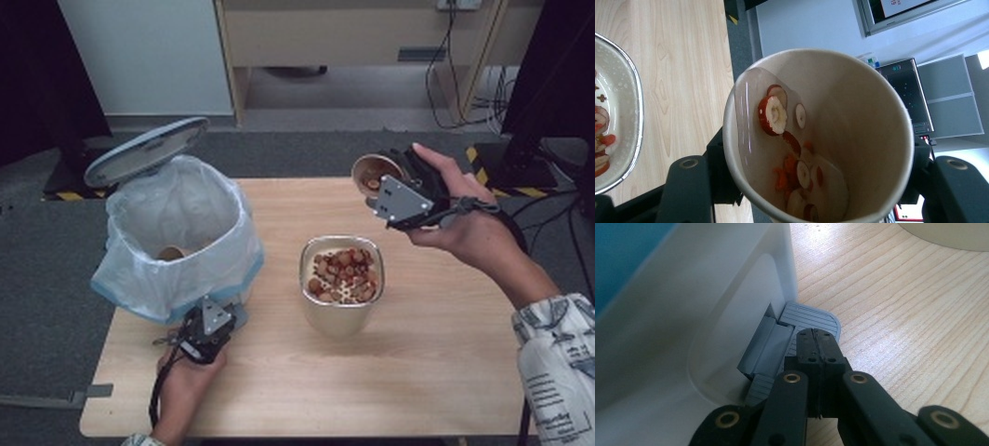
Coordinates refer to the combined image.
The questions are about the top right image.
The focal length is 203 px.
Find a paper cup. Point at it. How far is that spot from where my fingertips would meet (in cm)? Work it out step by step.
Where the fingertips would meet: at (807, 122), depth ≈ 11.2 cm
Paper cup: at (818, 135), depth ≈ 12.5 cm
Forward = object depth - fingertip depth = 12.5 - 11.2 = 1.3 cm
Right of the fingertips ≈ 0.8 cm
Down from the fingertips ≈ 0.8 cm
Total distance = √(forward² + right² + down²) = √(1.3² + 0.8² + 0.8²) = 1.7 cm
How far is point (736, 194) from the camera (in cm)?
7.8
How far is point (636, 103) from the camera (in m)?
0.194
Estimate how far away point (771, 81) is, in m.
0.095
